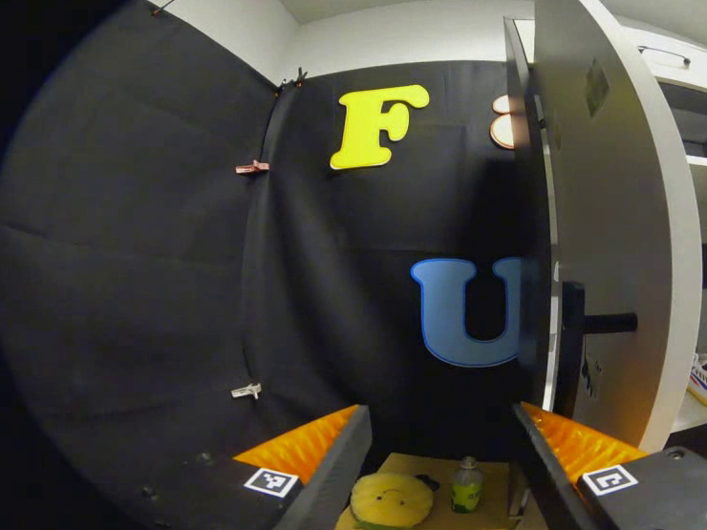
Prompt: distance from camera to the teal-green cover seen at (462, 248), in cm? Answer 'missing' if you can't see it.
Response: missing

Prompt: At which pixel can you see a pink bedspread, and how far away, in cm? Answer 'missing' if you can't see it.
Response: missing

